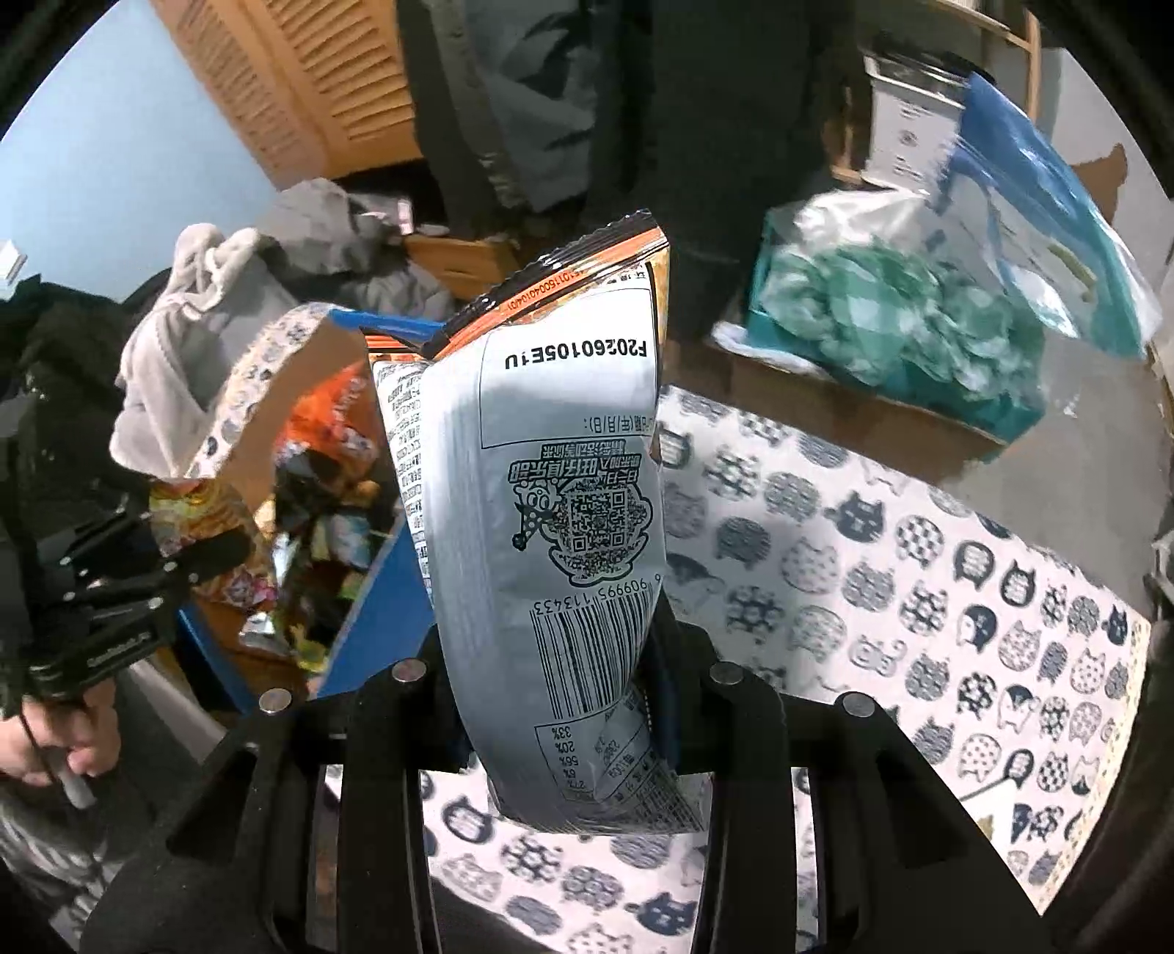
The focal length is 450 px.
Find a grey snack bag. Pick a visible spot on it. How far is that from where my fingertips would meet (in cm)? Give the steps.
Where the fingertips would meet: at (571, 600), depth ≈ 12.9 cm
Grey snack bag: at (544, 475), depth ≈ 8.0 cm
Forward = object depth − fingertip depth = 8.0 − 12.9 = -4.9 cm
Right of the fingertips ≈ -0.5 cm
Down from the fingertips ≈ -3.6 cm
Straight-line distance = √(forward² + right² + down²) = √((-4.9)² + (-0.5)² + (-3.6)²) = 6.1 cm
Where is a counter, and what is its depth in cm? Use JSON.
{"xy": [917, 588], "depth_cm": 24.3}
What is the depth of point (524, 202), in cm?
53.5
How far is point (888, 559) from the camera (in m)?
0.258
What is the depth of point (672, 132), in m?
0.290
